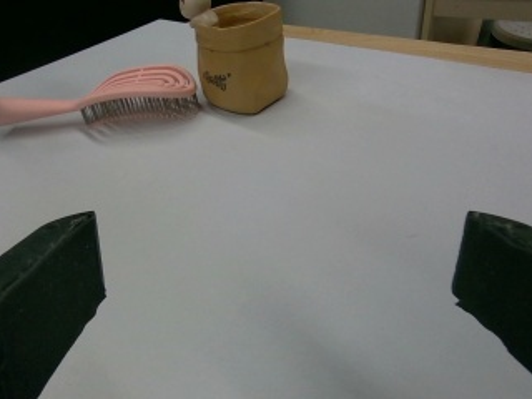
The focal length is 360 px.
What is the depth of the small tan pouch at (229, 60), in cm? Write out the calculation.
Actual size ≈ 7.5 cm
Edge pixels: (198, 64), (282, 54)
Size in the image = √((282 - 198)² + (64 - 54)²) = 85 px
Distance = focal length · actual size / size in the image = 360 · 7.5 / 85 = 31.8 cm
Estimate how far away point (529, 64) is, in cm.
35.4
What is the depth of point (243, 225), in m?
0.223
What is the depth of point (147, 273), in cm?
20.7
